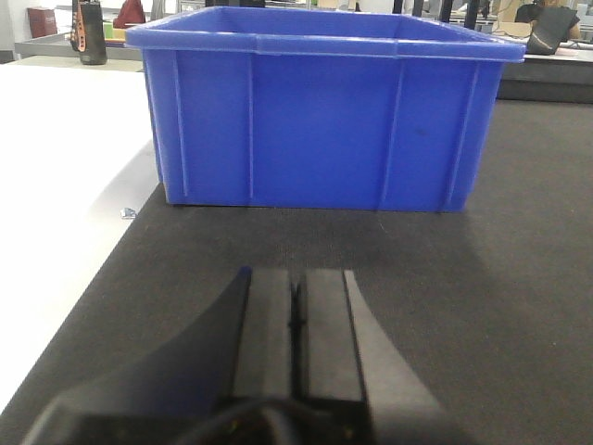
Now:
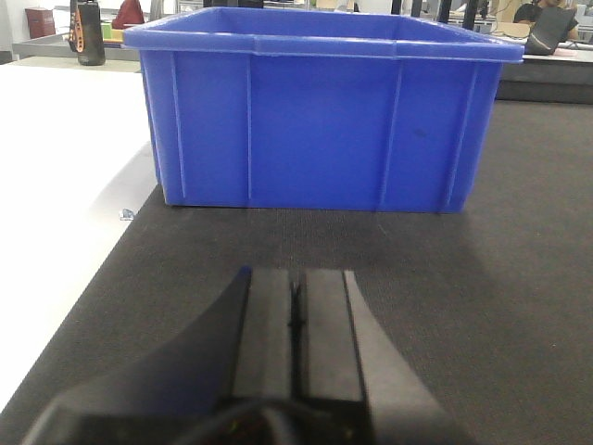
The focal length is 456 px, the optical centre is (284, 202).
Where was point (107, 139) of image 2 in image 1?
[108, 138]
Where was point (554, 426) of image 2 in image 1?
[554, 425]
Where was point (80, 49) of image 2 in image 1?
[81, 49]
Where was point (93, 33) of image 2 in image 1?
[94, 33]
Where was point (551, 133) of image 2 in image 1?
[552, 133]
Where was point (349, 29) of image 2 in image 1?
[351, 28]
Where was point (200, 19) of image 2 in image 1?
[202, 18]
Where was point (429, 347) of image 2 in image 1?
[430, 345]
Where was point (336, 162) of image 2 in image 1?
[337, 161]
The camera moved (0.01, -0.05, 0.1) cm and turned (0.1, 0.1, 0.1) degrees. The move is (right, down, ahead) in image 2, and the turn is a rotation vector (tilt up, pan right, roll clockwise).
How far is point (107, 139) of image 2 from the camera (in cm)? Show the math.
Match in image 1: (108, 138)
Lens distortion: small
Corrected for the turn = (108, 138) rotated by (-0.1, -0.1, -0.1) degrees = (107, 139)
Disparity in x = 107 - 107 = 0 px, too small to triangulate
Estimated depth ≈ 80.1 cm
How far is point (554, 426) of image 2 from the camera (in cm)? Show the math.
Match in image 1: (554, 425)
Lens distortion: small
Corrected for the turn = (554, 425) rotated by (-0.1, -0.1, -0.1) degrees = (554, 425)
Disparity in y = 425 - 426 = -1 px, too small to triangulate
Estimated depth ≈ 24.8 cm
